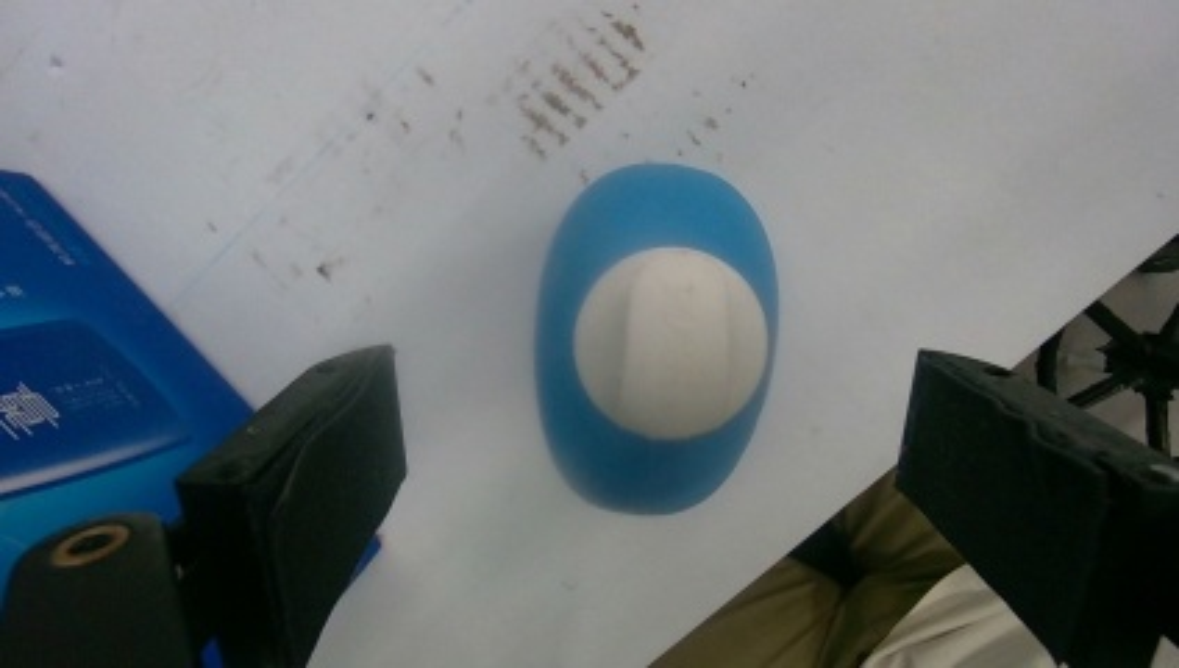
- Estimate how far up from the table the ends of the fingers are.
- The tips are 7.0 inches up.
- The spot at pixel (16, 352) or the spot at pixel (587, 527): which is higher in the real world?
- The spot at pixel (16, 352) is higher.
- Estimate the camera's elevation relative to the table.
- It's 11.4 inches up.
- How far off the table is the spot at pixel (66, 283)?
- It's 1.5 inches up.
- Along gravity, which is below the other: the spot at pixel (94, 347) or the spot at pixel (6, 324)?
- It's the spot at pixel (94, 347).
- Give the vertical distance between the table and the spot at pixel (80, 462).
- It's 3.8 inches up.
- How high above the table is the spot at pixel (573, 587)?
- Its height is 0.0 inches.
